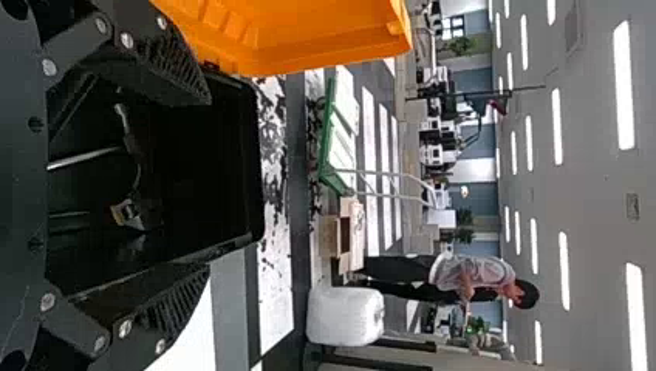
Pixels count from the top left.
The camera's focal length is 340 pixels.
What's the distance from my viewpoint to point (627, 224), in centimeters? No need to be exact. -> The distance between the lens and point (627, 224) is 345 centimeters.
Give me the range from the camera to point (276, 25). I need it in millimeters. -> From where the picture was taken, point (276, 25) is about 327 millimeters away.
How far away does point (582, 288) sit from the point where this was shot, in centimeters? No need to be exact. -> Point (582, 288) lies at roughly 474 centimeters from the camera.
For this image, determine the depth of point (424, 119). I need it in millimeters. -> Point (424, 119) sits 6477 millimeters from the camera.
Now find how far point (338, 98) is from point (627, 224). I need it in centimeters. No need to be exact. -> The distance separating point (627, 224) and point (338, 98) is roughly 330 centimeters.
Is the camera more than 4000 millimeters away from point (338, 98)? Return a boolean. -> False
